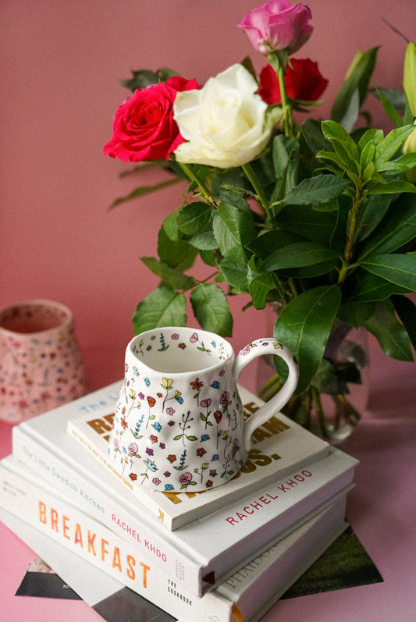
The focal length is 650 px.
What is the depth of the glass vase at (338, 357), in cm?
77.9
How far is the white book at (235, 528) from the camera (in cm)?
59.4
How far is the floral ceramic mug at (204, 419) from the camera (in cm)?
56.7
